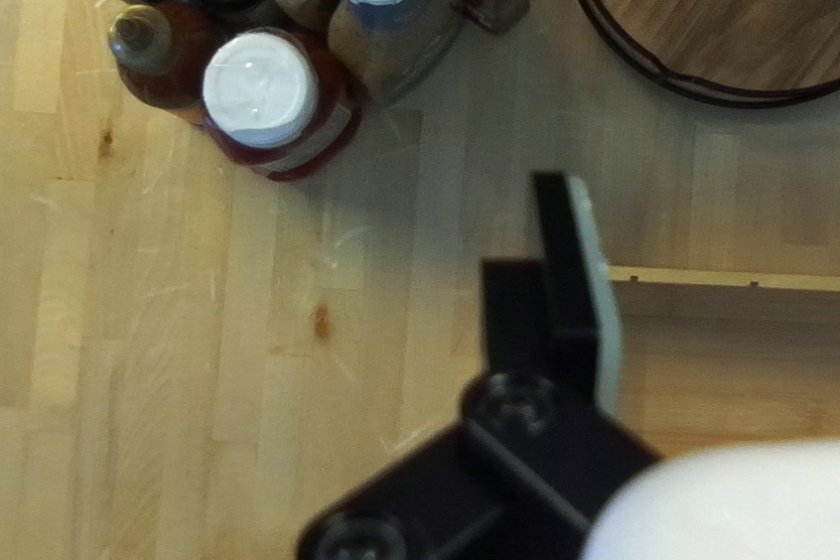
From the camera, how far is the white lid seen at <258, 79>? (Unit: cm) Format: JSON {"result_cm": 49.3}
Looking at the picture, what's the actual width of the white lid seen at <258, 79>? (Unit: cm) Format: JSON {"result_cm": 5.5}
